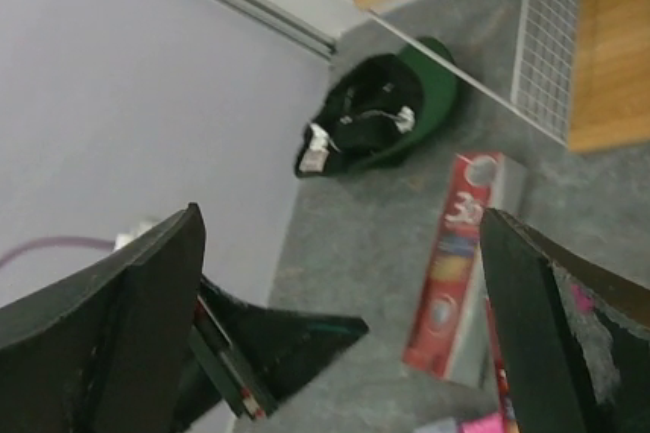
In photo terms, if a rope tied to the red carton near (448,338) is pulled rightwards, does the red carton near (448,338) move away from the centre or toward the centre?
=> Away from the centre
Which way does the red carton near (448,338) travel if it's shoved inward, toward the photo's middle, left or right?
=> Left
